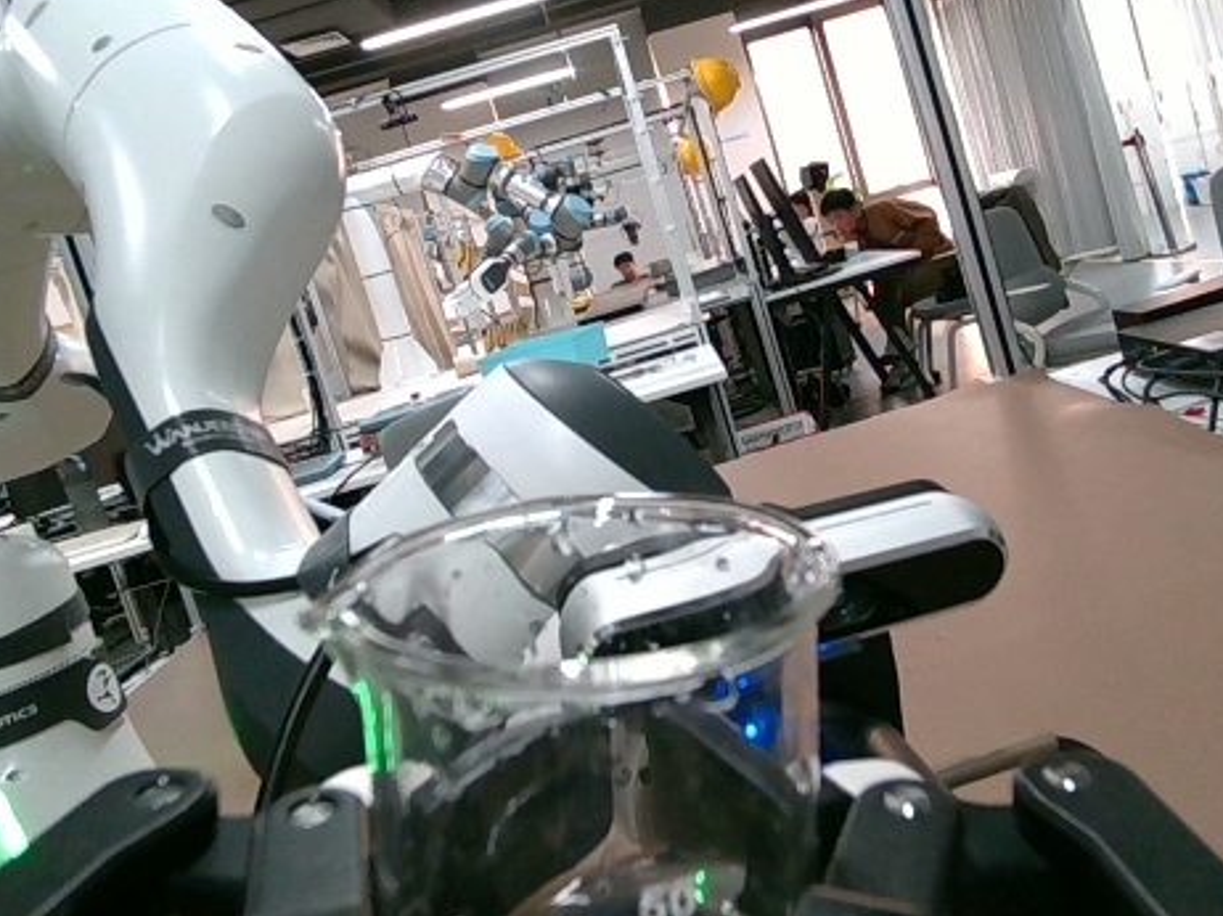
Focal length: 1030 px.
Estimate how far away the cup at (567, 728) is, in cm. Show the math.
True span ≈ 4.8 cm
Edge pixels: (366, 728), (816, 728)
Span in pixels = 816 - 366 = 450 px
Depth = focal length × true span / span in pixels = 1030 × 4.8 / 450 = 11.0 cm
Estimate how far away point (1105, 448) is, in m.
1.015
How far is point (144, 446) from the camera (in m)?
0.374
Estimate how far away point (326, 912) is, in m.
0.094
